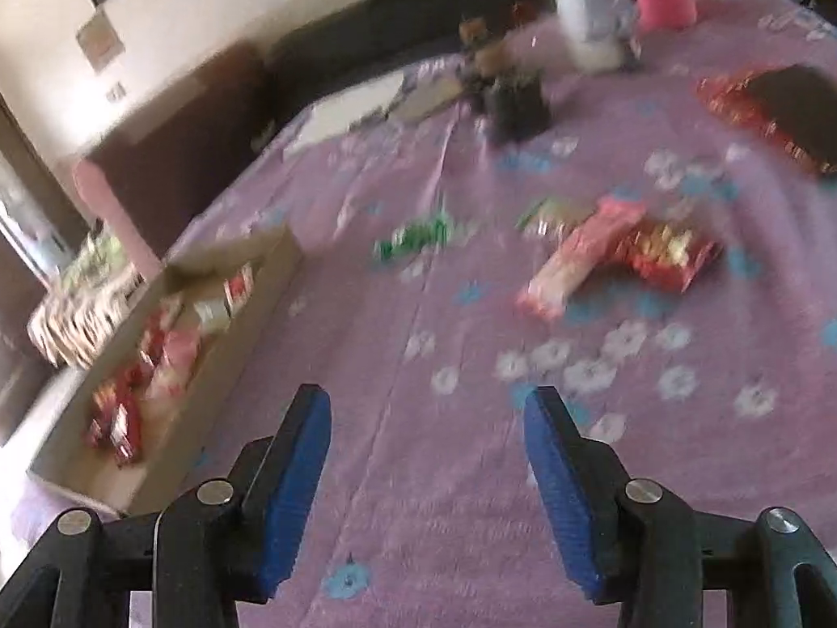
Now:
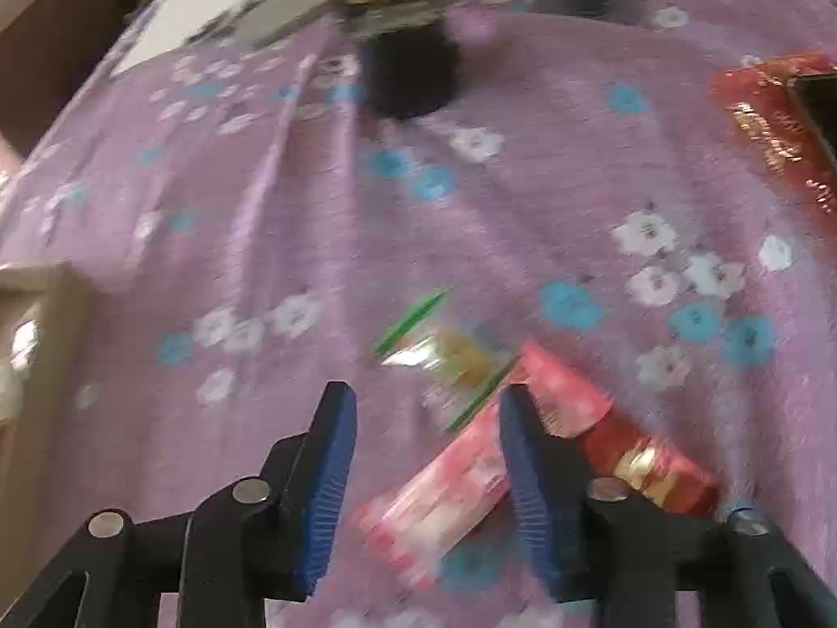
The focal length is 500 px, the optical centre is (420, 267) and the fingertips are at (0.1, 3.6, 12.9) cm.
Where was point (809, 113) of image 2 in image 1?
[758, 91]
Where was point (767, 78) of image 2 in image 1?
[732, 82]
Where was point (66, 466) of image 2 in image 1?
[267, 358]
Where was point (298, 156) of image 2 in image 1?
[454, 167]
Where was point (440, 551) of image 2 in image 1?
[565, 291]
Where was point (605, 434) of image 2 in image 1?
[645, 227]
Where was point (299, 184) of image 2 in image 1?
[457, 178]
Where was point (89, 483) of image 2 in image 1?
[290, 361]
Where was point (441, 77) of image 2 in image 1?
[542, 115]
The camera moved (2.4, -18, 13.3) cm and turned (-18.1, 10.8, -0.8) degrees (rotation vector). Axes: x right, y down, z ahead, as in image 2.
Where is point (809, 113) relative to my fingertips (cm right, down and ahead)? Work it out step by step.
In image 1: (758, 91)
Lens distortion: too large to triangulate
Estimated depth ≈ 20.8 cm
Right of the camera ≈ 21.9 cm
Down from the camera ≈ -8.7 cm
From the fingertips = (right, down, depth) − fingertips = (21.9, -8.7, 20.8) − (0.1, 3.6, 12.9) = (21.8, -12.3, 7.9) cm
Between the fingers? no
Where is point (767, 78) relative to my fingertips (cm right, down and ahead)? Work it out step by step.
In image 1: (732, 82)
Lens distortion: too large to triangulate
Estimated depth ≈ 22.7 cm
Right of the camera ≈ 20.4 cm
Down from the camera ≈ -11.1 cm
From the fingertips = (right, down, depth) − fingertips = (20.4, -11.1, 22.7) − (0.1, 3.6, 12.9) = (20.3, -14.7, 9.8) cm
Between the fingers? no
